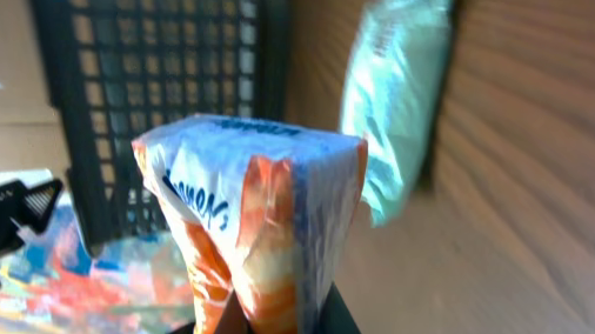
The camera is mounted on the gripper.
Question: What distance separates point (112, 233) from point (312, 118)? (Unit: mm) Spell it out.
Answer: Three hundred fifty millimetres

Question: What distance separates point (188, 68) from point (541, 55)? (Unit: mm) Spell it out.
Answer: Three hundred ninety-four millimetres

Question: What distance separates point (61, 213) from point (318, 328)? (Unit: mm) Spell it out.
Answer: One thousand one hundred ninety-six millimetres

Question: Depth-wise, point (112, 233) or point (312, 118): which comes first?
Answer: Point (312, 118)

